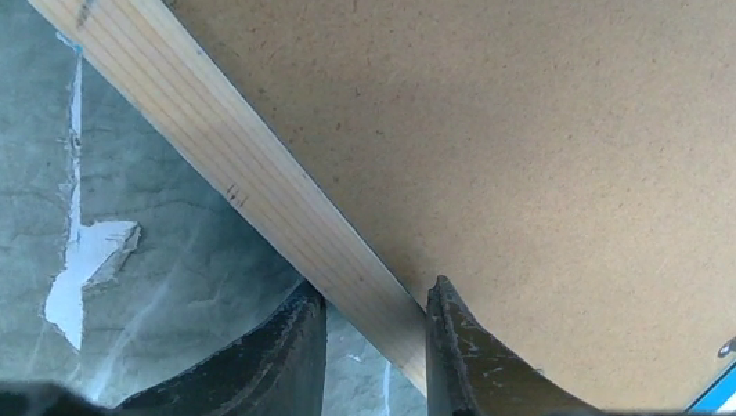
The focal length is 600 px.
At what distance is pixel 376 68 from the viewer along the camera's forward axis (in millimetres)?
132

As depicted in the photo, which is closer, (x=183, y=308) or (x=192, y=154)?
(x=192, y=154)

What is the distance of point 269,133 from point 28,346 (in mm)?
67

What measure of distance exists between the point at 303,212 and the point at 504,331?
0.090 meters

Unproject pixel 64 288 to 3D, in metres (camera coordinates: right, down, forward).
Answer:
(-0.062, 0.016, 0.125)

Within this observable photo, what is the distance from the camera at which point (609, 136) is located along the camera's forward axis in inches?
6.75

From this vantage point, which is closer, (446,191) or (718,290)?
(446,191)

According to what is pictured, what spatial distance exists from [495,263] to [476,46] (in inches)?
2.59

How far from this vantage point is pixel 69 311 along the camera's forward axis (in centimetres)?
12.8

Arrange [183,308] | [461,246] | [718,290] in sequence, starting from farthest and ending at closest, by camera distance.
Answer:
[718,290], [461,246], [183,308]

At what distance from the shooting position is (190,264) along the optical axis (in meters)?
0.135

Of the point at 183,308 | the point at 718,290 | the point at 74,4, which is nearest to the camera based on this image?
the point at 74,4

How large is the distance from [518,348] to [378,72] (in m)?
0.112

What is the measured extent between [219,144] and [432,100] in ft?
0.168

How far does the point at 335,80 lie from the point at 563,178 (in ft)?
0.260

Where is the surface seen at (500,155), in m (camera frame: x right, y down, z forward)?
(0.035, -0.014, 0.158)

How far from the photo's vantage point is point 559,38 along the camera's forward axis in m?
0.148

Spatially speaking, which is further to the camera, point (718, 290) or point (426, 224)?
point (718, 290)

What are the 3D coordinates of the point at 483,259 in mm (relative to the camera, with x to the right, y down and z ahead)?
(34, 15, 172)

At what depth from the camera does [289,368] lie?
3.47 inches

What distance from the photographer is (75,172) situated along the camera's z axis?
116mm

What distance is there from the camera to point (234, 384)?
0.081 metres

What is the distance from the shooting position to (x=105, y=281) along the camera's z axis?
12.8 cm
